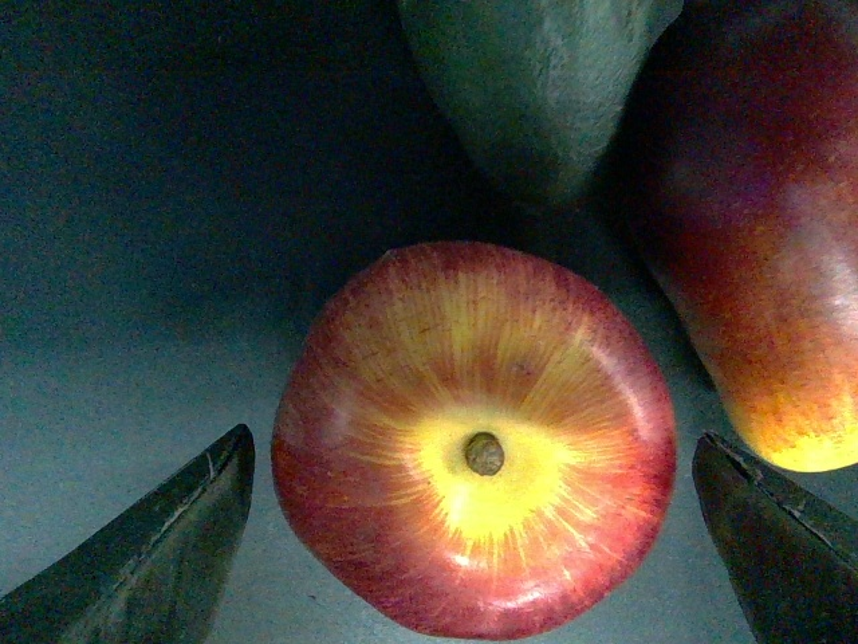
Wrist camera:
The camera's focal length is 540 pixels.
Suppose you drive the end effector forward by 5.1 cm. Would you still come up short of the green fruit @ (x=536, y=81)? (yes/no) No
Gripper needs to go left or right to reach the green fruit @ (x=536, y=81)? Right.
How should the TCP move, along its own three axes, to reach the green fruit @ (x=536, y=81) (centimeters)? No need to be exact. It's 1 cm right, 6 cm up and 4 cm forward in the gripper's frame.
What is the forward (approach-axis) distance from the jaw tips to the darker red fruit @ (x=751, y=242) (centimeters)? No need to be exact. 3 cm.
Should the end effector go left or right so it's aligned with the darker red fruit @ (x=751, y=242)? Right, that's it.
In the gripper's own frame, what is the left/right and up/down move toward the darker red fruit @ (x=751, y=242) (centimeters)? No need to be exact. It's 6 cm right and 3 cm up.
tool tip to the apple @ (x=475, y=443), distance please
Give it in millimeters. 13 mm, roughly.
